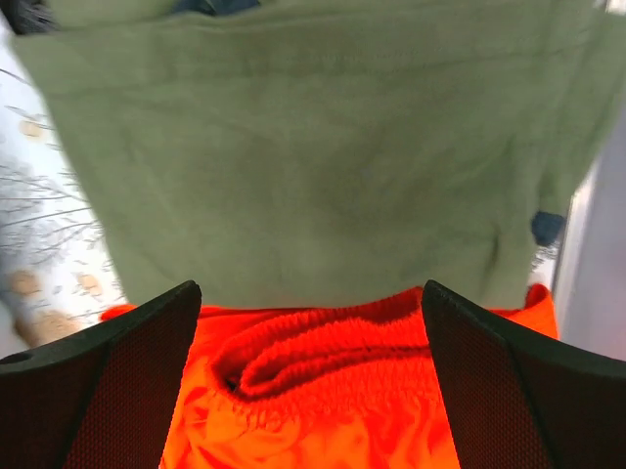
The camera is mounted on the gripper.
**How far away does the surface at (132, 394) sit from the point where this was shot in centimetres?**
9.3 centimetres.

**Compare the depth of the surface at (362, 62) and the surface at (571, 387). Which is farther?**
The surface at (362, 62).

**Depth to the surface at (427, 174), please. Answer in centimetres.**
17.5 centimetres.

